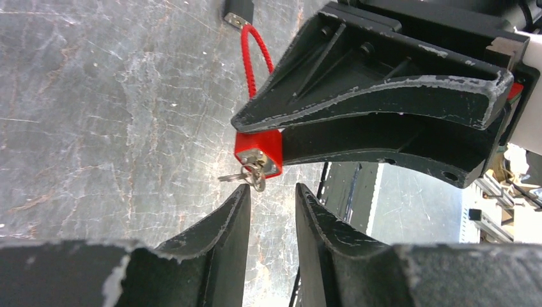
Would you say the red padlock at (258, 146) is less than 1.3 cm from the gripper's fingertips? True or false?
false

